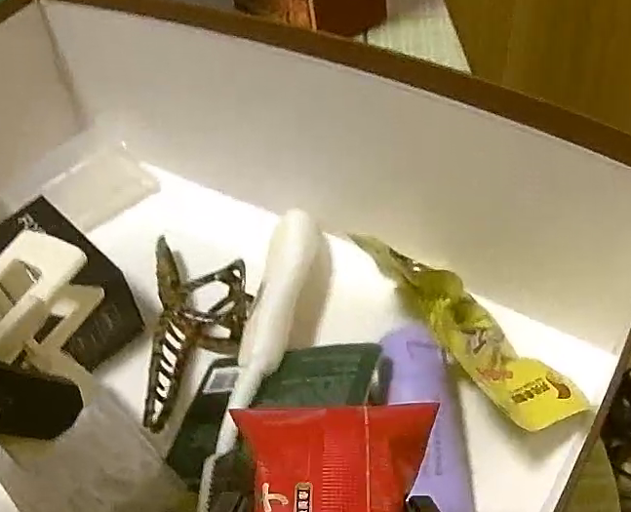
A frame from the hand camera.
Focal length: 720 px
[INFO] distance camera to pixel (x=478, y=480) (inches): 11
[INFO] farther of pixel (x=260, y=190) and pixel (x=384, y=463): pixel (x=260, y=190)
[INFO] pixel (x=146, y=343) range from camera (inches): 13
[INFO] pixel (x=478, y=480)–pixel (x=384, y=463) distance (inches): 6
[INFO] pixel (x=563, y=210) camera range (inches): 11
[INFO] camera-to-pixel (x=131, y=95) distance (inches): 15
